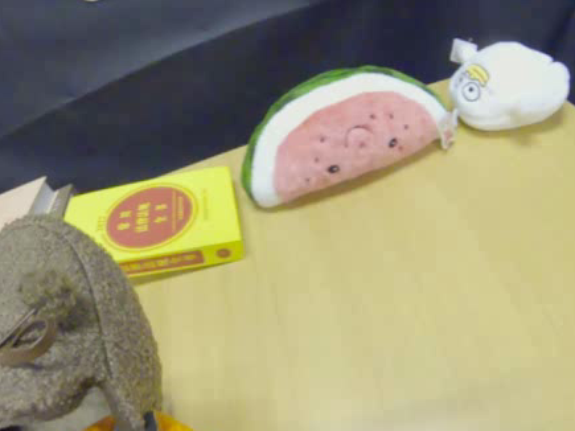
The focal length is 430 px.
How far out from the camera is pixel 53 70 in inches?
26.75

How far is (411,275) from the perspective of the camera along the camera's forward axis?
18.41 inches

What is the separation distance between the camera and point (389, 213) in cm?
55.0

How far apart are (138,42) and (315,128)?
403mm

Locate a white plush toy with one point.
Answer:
(508, 85)

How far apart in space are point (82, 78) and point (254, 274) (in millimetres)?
542

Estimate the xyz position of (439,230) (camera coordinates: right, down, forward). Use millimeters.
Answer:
(192, 20, 505)

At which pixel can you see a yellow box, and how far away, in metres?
(160, 221), 0.567 metres

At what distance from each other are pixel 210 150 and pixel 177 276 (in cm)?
40.1

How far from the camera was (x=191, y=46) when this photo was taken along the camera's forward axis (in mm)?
717

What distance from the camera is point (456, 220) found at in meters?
0.51

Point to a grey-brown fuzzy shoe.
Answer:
(60, 325)

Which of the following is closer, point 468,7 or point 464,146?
point 464,146

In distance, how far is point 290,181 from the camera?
1.899 feet

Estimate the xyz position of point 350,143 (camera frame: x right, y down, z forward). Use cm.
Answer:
(8.8, -10.7, 55.9)

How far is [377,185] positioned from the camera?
1.961 feet

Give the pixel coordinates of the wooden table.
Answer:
(484, 377)

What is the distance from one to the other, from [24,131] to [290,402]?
77.3 centimetres

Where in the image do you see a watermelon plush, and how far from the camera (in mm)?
(345, 138), 557 mm

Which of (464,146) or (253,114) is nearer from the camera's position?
(464,146)

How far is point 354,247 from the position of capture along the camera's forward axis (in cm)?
52.2

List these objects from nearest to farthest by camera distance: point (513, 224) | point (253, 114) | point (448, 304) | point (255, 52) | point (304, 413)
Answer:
1. point (304, 413)
2. point (448, 304)
3. point (513, 224)
4. point (255, 52)
5. point (253, 114)
